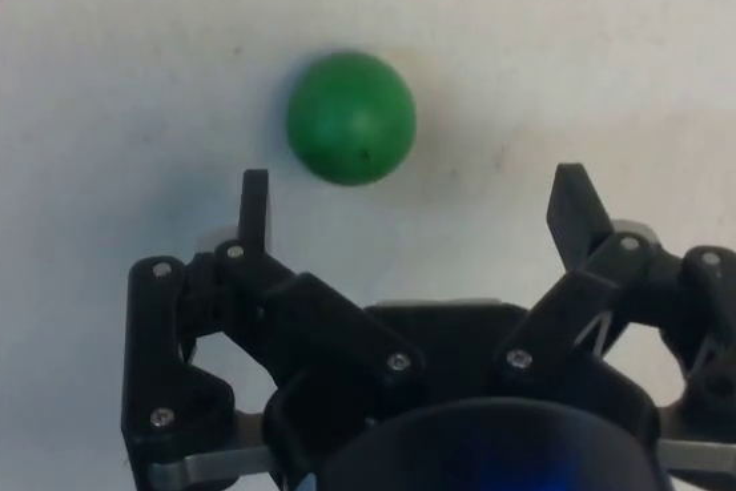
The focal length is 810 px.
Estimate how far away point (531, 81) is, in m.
0.291
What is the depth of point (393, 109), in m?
0.270
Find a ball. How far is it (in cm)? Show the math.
Position in the image: (352, 115)
Endpoints: (350, 52), (350, 185)
Size in pixels = 185 - 52 = 133 px
True size ≈ 4.5 cm
Depth = focal length × true size / size in pixels = 810 × 4.5 / 133 = 27.4 cm
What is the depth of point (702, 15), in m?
0.277
